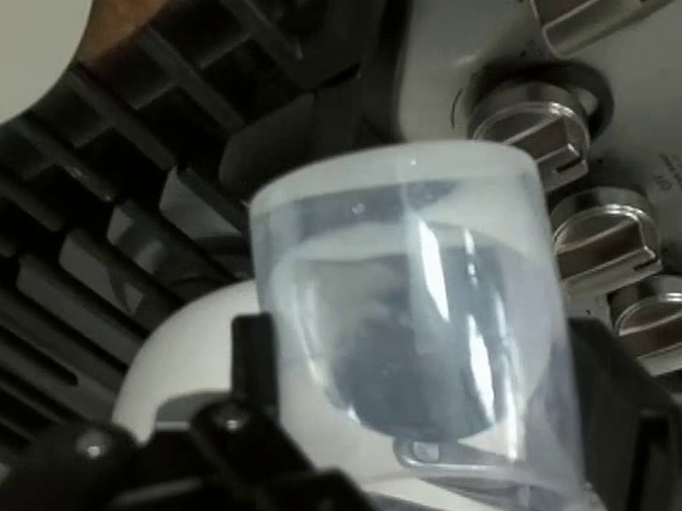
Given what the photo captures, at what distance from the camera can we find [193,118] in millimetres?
325

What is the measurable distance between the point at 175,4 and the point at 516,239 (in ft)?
0.581

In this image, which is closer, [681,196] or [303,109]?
[303,109]

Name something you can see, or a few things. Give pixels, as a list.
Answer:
- clear cup (413, 258)

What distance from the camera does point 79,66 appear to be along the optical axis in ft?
1.008

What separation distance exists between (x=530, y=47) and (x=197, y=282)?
0.174 meters

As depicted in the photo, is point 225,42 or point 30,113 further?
point 30,113

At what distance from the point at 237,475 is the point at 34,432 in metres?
0.467

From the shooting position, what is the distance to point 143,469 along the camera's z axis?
0.117m

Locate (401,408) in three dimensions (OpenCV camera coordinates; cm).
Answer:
(1.0, 2.5, 14.6)

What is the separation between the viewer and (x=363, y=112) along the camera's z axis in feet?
1.058

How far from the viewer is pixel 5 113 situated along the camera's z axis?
301mm

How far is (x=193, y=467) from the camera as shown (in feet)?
0.386

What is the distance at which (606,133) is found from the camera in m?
0.351

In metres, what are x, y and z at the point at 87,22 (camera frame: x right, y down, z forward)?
(-0.079, -0.073, 0.269)

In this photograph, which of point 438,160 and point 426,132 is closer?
point 438,160

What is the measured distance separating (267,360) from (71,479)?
4.5 cm

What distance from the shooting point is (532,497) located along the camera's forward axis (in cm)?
14.8
